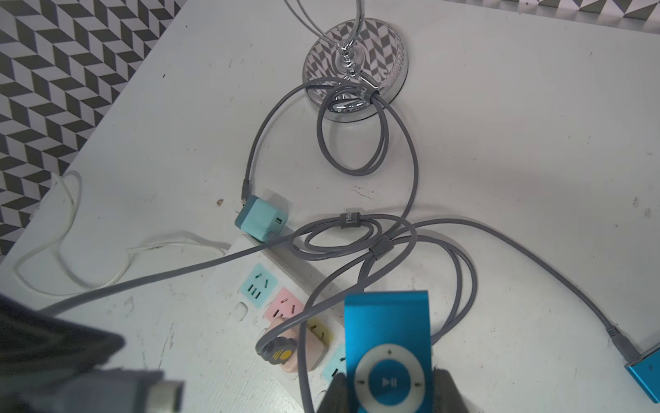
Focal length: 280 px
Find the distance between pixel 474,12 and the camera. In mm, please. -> 378 mm
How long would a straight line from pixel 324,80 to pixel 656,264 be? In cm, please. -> 40.0 cm
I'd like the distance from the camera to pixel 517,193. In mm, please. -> 269 mm
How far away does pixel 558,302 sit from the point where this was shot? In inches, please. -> 8.7 in
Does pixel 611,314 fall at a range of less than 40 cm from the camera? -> Yes
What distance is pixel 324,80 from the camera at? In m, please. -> 0.380 m
